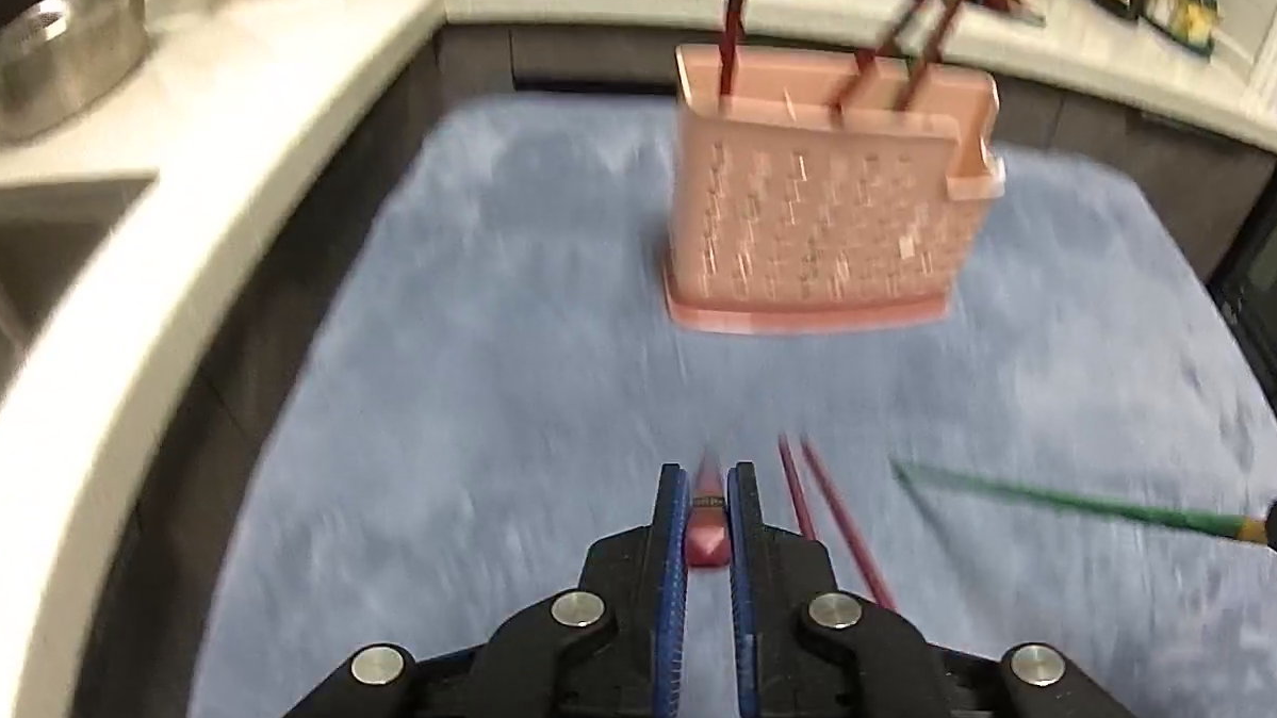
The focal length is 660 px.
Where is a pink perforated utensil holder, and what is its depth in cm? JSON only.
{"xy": [822, 216], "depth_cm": 33.8}
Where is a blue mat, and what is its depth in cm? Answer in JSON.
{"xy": [492, 365], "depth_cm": 35.5}
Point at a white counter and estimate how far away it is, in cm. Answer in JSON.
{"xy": [173, 216], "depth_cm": 32.7}
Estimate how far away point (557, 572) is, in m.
0.279
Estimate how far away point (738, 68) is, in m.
0.336
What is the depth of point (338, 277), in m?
0.509
